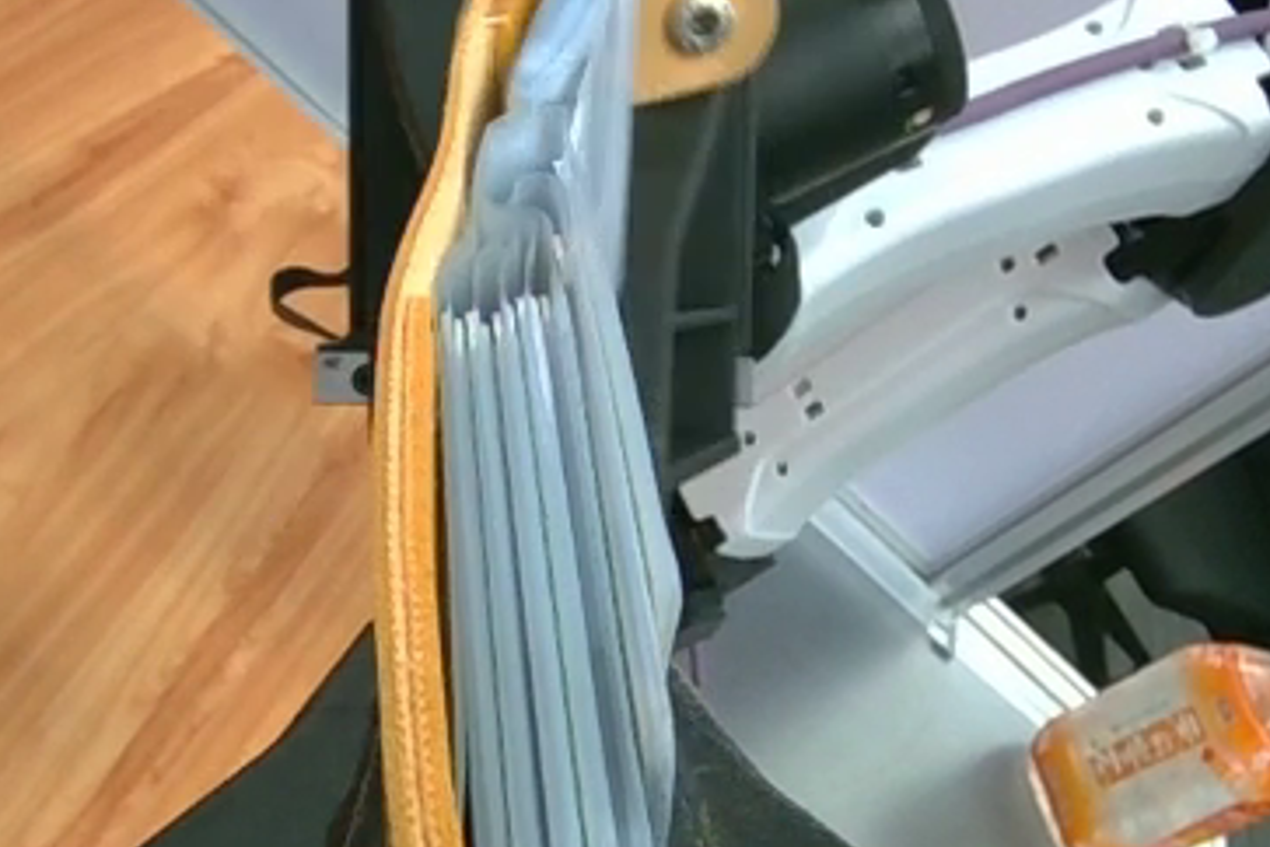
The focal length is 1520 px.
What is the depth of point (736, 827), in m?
0.10
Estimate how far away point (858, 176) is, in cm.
35.7
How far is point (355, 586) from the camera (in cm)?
68.6
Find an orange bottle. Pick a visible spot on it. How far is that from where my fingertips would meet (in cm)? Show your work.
Where the fingertips would meet: at (541, 663), depth ≈ 14.9 cm
Orange bottle: at (1173, 757), depth ≈ 87.3 cm
Ahead = object depth - fingertip depth = 87.3 - 14.9 = 72.4 cm
Right of the fingertips ≈ 36.4 cm
Down from the fingertips ≈ 14.6 cm
Total distance = √(ahead² + right² + down²) = √(72.4² + 36.4² + 14.6²) = 82.3 cm
